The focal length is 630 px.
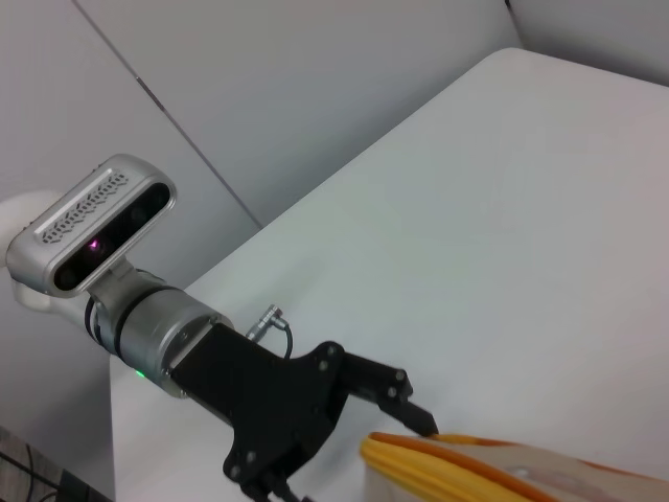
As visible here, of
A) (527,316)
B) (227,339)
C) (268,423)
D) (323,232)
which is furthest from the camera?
(323,232)

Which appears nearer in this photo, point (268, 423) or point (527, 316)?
point (268, 423)

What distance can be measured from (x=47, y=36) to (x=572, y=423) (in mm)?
627

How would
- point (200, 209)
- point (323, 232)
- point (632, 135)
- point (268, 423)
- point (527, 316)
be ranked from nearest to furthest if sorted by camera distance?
point (268, 423) → point (527, 316) → point (632, 135) → point (323, 232) → point (200, 209)

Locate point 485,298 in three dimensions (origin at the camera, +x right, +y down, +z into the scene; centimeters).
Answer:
(11.3, 3.6, 49.8)

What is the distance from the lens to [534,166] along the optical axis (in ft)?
1.913

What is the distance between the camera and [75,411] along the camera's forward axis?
0.853 m

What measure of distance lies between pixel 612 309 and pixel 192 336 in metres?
0.278

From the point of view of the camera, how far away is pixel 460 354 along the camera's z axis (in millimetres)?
472

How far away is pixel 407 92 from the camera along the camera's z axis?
82.9cm

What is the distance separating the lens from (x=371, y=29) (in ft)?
2.546

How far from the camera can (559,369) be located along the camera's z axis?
42.0cm

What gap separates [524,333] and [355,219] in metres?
0.272

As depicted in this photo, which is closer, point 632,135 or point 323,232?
point 632,135

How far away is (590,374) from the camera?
40.6cm

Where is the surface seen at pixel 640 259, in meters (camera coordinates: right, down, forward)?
(0.209, 0.005, 0.448)

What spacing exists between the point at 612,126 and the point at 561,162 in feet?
0.178

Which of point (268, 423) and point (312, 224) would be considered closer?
point (268, 423)

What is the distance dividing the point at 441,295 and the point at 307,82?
1.229ft

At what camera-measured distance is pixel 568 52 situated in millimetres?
727

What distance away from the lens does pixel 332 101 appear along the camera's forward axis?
80.4 cm

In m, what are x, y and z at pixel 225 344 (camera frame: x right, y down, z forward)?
(-0.070, 0.055, 0.380)

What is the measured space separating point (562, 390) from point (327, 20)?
1.728 ft
